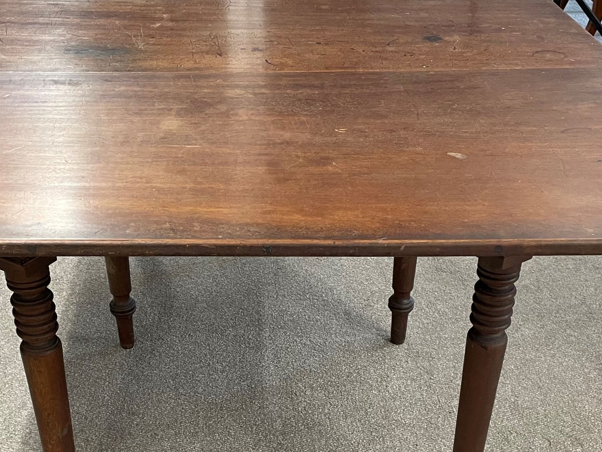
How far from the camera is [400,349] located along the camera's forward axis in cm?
184

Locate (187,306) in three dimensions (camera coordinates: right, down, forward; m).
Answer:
(-0.28, 0.20, 1.97)

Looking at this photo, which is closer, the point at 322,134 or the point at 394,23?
the point at 322,134

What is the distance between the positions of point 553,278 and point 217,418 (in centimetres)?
101

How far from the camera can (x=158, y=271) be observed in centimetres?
210

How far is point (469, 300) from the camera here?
79.8 inches

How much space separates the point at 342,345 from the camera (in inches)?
72.8

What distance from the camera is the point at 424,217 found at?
96 centimetres

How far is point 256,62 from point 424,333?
0.81 metres

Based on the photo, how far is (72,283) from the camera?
6.73 feet

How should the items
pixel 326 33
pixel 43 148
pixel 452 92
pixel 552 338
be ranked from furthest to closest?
pixel 552 338, pixel 326 33, pixel 452 92, pixel 43 148

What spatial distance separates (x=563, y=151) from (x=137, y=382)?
3.41 feet

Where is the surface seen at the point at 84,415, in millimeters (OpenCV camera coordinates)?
(-453, 397, 1622)

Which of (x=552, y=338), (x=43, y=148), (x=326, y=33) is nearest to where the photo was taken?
(x=43, y=148)

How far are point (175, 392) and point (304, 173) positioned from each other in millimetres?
816

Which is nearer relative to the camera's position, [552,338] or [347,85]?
[347,85]

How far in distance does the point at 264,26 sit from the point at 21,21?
0.50 m

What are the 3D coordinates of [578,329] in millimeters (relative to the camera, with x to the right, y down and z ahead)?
(660, 247, 1922)

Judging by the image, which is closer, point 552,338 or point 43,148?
point 43,148

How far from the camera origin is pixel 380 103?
1264 mm

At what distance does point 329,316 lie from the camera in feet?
6.38

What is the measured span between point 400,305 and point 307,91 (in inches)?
25.9

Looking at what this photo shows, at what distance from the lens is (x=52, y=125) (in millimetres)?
1173
